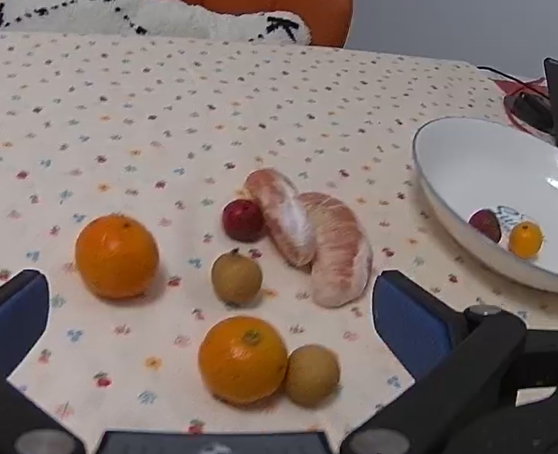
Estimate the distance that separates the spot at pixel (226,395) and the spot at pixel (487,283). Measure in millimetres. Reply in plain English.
The 3D distance between the spot at pixel (226,395) and the spot at pixel (487,283) comes to 204 mm.
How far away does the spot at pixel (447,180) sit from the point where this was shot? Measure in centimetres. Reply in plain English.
From the viewpoint of this photo, the spot at pixel (447,180) is 43.2 cm away.
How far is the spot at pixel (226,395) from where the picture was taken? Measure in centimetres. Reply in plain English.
Looking through the camera, the spot at pixel (226,395) is about 24.0 cm away.
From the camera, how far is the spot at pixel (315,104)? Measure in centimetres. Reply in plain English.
The depth of the spot at pixel (315,104) is 51.2 cm.
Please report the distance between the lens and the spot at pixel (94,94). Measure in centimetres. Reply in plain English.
From the lens, the spot at pixel (94,94) is about 43.1 cm away.
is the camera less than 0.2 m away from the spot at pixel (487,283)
No
